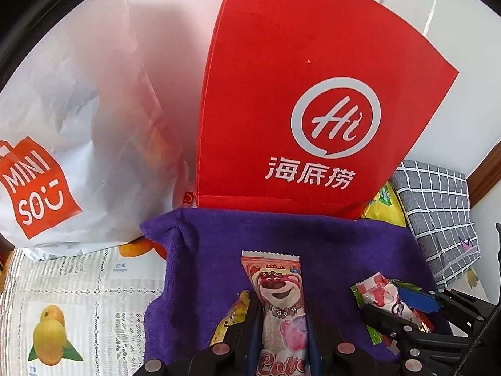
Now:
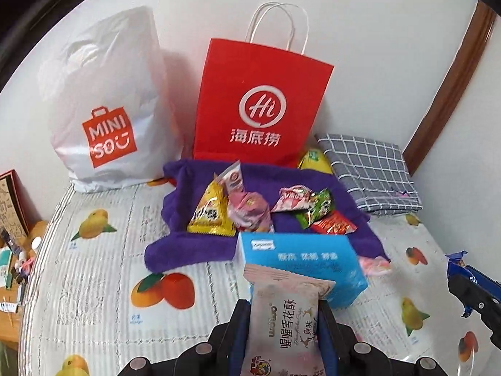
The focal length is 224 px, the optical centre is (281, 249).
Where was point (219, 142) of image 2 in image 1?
[245, 179]
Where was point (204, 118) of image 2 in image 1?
[214, 133]
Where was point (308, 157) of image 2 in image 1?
[379, 198]
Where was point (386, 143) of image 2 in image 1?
[455, 172]
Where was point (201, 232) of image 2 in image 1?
out of view
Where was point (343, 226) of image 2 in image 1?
hidden
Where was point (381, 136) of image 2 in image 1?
[452, 162]
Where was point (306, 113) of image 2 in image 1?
[403, 141]
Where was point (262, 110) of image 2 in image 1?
[336, 127]
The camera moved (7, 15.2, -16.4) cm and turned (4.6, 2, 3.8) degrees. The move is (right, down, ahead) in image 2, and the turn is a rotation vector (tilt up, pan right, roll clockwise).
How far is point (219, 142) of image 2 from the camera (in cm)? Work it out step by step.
Match in image 1: (245, 179)
Lens distortion: too large to triangulate
Depth ≈ 37.4 cm
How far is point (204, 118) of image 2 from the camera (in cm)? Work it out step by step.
Match in image 1: (214, 133)
Lens distortion: too large to triangulate
Depth ≈ 32.4 cm
